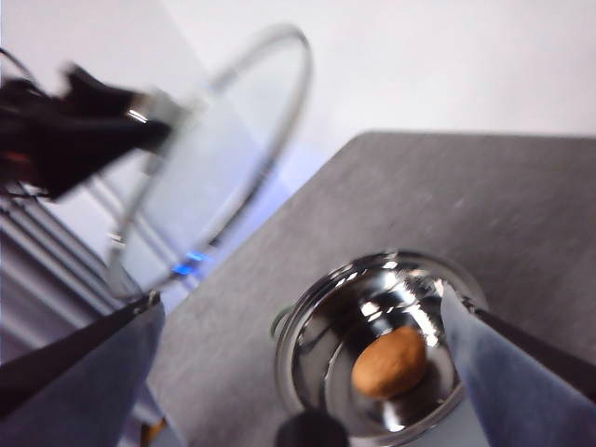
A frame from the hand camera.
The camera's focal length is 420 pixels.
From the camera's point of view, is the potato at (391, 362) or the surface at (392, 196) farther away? For the surface at (392, 196) versus the potato at (391, 362), the deeper object is the surface at (392, 196).
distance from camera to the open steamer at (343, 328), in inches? The range from the camera to the open steamer at (343, 328) is 21.8 in.
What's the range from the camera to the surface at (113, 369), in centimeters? The depth of the surface at (113, 369) is 10.0 cm.
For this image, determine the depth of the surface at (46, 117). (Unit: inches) The range from the camera to the surface at (46, 117) is 12.7 in.
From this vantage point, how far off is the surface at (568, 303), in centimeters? The estimated depth of the surface at (568, 303) from the camera is 50.5 cm.
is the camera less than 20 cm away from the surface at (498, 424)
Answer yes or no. Yes
